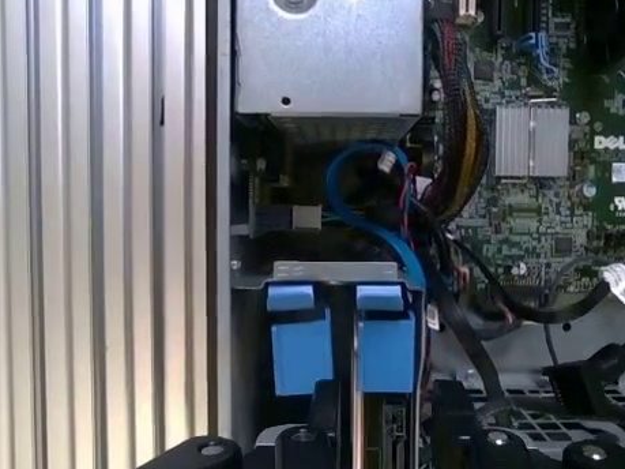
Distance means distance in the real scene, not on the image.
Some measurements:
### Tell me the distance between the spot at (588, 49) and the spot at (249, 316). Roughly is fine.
26 centimetres

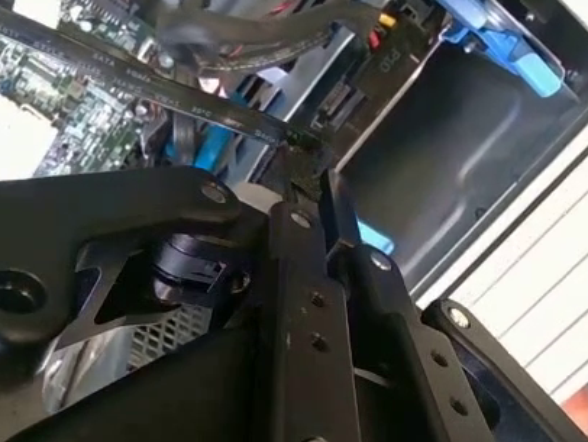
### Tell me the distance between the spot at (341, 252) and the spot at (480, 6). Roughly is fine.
8 centimetres

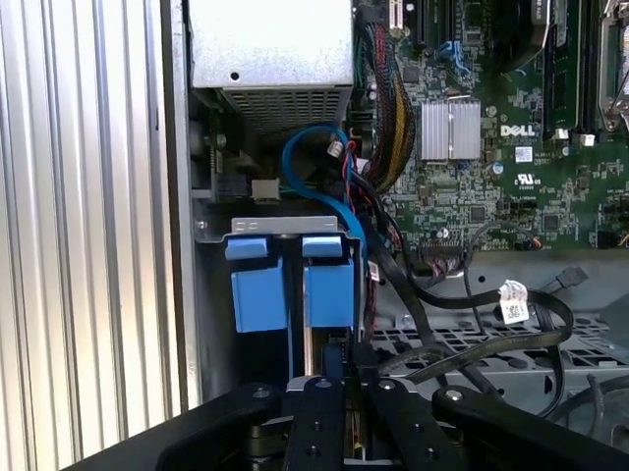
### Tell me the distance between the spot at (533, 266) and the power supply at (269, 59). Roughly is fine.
27 centimetres

